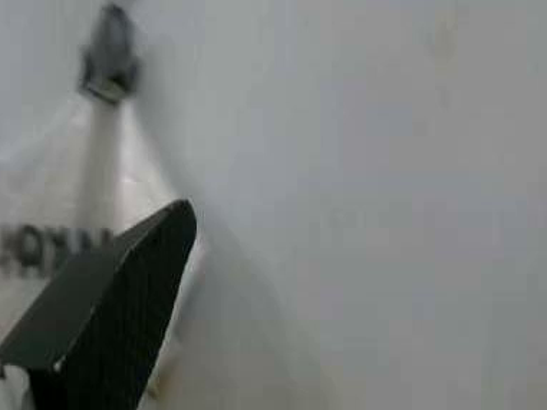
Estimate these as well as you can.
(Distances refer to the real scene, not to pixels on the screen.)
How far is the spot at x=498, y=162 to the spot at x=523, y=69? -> 8.2 cm
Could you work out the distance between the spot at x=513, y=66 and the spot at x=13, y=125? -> 50.5 cm
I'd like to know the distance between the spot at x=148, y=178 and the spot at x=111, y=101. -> 8.0 cm
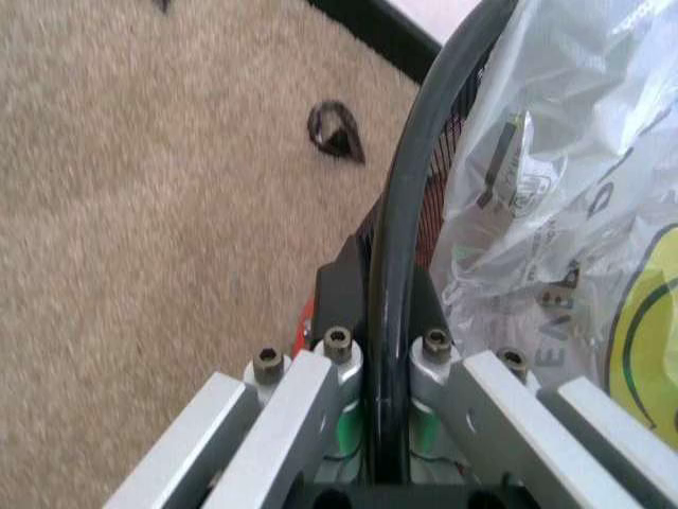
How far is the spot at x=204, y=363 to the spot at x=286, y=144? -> 17.8 cm
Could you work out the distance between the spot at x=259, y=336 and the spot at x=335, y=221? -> 12.1 cm
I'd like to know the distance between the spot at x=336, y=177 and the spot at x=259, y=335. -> 15.0 cm
